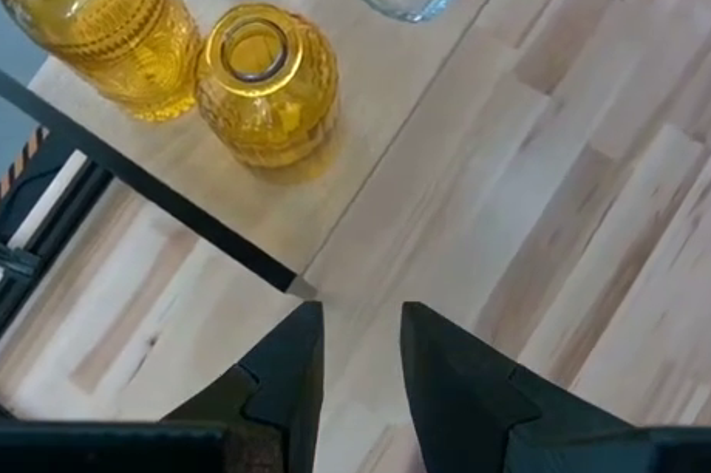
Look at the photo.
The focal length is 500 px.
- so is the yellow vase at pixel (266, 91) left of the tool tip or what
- yes
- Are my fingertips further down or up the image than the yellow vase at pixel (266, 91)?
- The fingertips are further down in the image.
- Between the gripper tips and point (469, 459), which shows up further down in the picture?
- In the picture, point (469, 459) appears further down.
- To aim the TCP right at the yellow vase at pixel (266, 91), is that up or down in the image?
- In this camera frame, the fingers aim at the yellow vase at pixel (266, 91) once they move up.
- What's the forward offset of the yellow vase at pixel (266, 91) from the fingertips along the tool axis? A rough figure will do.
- The fingertips would come level with the yellow vase at pixel (266, 91) after a forward move of 9 centimetres.
